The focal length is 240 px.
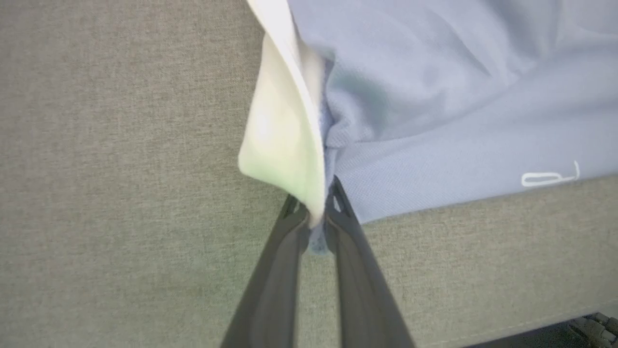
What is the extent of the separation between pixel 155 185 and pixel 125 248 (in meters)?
0.038

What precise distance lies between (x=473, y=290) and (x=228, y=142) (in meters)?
0.159

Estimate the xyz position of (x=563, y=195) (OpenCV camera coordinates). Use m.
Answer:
(0.147, 0.017, 0.128)

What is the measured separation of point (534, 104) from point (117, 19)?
244 mm

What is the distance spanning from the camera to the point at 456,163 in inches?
4.84

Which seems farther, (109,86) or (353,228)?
(109,86)

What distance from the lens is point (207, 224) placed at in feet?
0.410

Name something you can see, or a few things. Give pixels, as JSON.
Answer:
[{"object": "collar", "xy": [284, 135]}]

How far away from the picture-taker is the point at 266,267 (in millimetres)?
64

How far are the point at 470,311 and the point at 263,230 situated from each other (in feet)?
0.413

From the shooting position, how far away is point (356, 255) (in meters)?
0.067

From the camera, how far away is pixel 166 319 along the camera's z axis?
0.410 ft

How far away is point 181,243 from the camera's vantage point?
0.125 metres

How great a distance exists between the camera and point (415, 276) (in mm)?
127

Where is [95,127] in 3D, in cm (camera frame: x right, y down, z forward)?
(-11.8, -2.1, 12.7)

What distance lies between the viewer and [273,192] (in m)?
0.125

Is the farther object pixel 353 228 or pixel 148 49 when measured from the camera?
pixel 148 49
